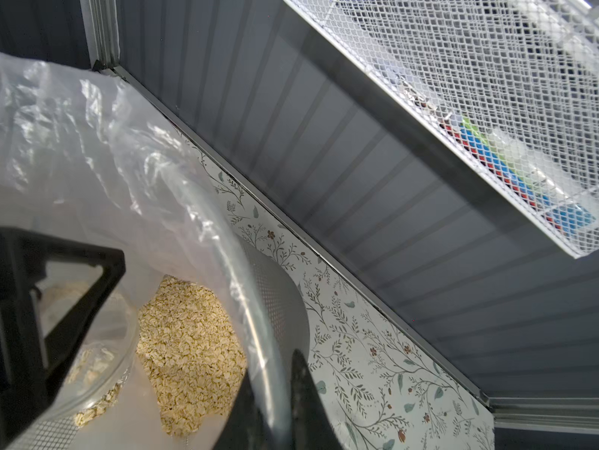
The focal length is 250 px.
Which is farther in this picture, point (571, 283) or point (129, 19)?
point (129, 19)

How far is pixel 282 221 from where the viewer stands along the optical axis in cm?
57.0

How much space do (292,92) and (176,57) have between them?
0.890 ft

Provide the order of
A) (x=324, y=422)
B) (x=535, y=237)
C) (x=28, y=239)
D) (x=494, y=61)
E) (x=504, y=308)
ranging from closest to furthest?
(x=324, y=422)
(x=28, y=239)
(x=494, y=61)
(x=535, y=237)
(x=504, y=308)

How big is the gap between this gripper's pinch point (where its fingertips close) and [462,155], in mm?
245

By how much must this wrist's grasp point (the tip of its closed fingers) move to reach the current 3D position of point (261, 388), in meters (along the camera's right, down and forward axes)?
(-0.004, -0.008, -0.028)

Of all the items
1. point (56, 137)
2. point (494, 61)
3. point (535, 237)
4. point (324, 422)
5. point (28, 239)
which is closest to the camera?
point (324, 422)

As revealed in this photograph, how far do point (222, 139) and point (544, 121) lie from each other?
51.1cm

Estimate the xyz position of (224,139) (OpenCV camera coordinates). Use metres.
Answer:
(-0.170, -0.179, 0.550)

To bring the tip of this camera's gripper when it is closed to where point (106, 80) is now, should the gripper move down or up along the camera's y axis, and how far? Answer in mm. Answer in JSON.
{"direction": "up", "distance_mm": 117}

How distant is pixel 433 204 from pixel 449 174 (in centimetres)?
5.2

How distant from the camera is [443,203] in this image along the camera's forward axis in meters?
0.41

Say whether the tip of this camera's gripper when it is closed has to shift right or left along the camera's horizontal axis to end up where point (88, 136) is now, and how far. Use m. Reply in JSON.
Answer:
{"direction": "left", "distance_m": 0.112}

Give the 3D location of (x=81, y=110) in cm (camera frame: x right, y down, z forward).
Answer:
(-11.6, -5.7, 12.4)

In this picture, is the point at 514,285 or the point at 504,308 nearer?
the point at 514,285

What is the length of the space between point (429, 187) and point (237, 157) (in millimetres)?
387

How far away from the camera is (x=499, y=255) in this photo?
1.364 feet

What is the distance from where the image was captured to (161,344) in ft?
1.01

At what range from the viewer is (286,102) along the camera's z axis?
0.43m

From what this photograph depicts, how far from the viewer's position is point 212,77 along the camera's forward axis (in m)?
0.47

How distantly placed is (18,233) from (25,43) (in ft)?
2.08

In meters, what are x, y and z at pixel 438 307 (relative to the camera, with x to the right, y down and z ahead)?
(0.277, 0.154, 0.531)

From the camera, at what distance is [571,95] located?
240 millimetres

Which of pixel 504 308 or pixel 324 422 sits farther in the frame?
pixel 504 308

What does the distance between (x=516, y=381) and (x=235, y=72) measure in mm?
782

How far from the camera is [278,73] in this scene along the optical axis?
1.343 ft

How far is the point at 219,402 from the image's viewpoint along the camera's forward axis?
0.31 meters
